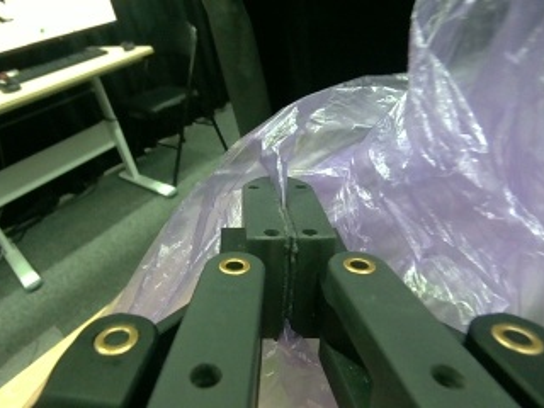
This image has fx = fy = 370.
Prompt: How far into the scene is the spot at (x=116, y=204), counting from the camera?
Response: 193.8 cm.

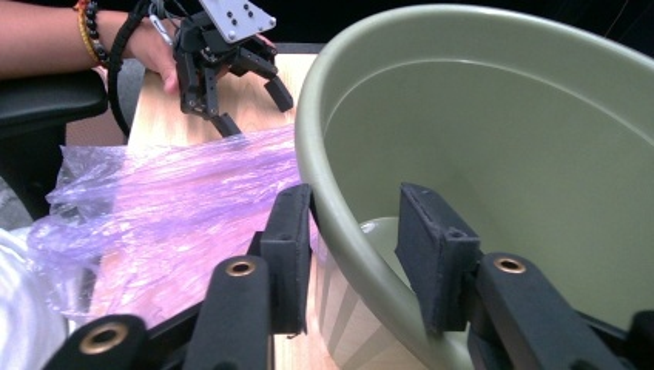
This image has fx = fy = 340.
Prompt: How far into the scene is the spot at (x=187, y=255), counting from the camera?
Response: 28.8 cm.

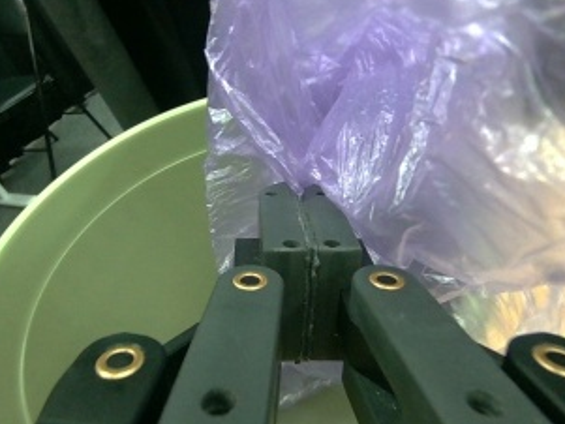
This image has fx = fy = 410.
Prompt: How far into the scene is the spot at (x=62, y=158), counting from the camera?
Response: 200.6 cm.

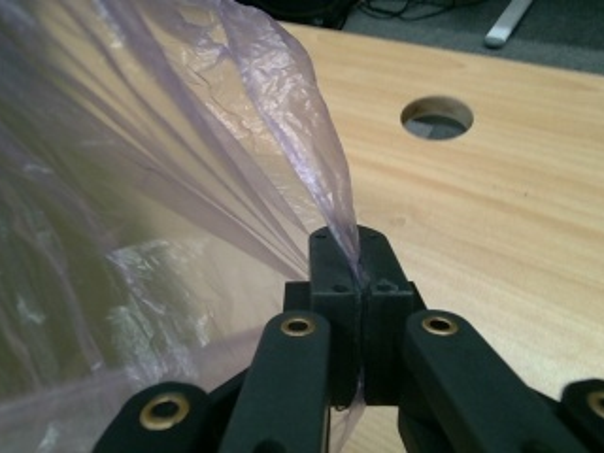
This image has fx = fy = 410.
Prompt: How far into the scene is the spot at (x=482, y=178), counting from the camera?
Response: 24.8 cm.

